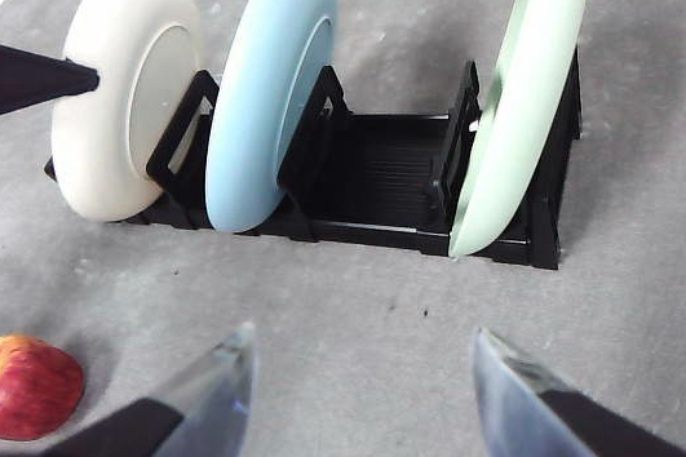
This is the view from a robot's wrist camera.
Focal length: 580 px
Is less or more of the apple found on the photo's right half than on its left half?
less
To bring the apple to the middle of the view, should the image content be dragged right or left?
right
